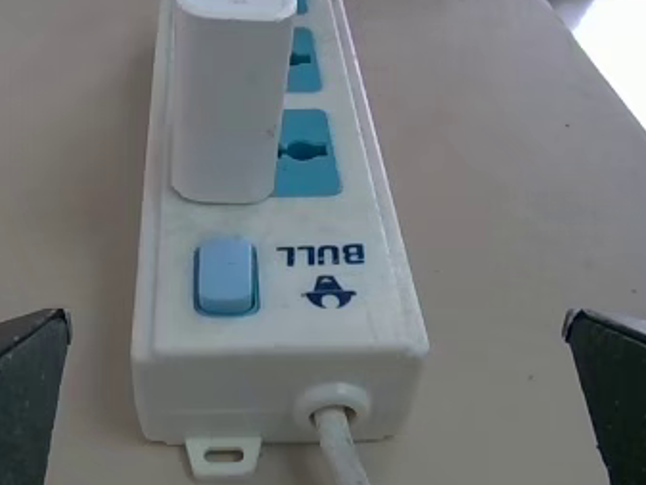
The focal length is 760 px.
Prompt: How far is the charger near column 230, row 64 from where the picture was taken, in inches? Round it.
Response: About 6 inches.

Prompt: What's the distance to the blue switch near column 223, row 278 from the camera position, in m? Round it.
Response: About 0.15 metres.

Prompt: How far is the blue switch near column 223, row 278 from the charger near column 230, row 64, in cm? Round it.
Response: About 4 centimetres.

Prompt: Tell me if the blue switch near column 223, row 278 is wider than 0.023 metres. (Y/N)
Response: N.

